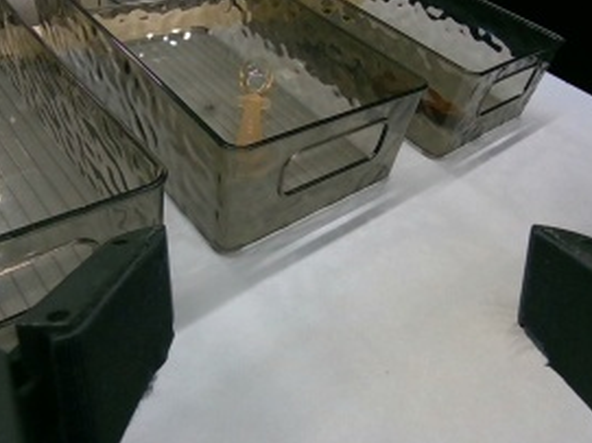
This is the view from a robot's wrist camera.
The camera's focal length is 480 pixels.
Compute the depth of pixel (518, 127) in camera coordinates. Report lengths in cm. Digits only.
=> 43.6
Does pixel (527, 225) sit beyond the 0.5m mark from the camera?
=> no
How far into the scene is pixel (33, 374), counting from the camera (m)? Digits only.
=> 0.067
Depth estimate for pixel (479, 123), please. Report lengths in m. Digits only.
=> 0.384
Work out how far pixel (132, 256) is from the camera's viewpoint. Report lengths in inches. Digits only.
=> 3.3
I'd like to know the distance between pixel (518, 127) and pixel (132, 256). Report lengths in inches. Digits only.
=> 17.1
